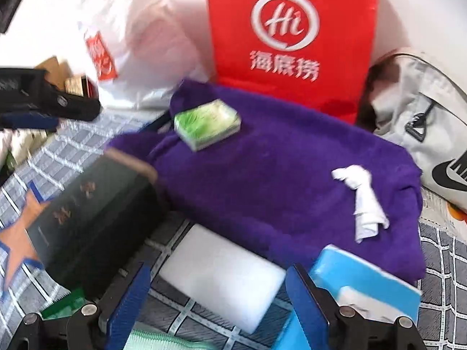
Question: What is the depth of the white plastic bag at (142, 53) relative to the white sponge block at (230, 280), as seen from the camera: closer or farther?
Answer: farther

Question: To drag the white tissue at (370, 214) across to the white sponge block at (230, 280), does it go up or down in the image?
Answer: down

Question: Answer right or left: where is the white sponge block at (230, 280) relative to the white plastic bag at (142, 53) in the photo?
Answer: right

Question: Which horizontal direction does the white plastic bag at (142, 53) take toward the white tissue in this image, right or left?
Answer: right

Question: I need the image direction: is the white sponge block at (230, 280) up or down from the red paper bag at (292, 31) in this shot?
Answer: down

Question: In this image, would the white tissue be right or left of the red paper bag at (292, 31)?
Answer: right

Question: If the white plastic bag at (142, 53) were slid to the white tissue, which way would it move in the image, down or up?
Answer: down

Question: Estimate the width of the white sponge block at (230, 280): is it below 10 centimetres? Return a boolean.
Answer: true

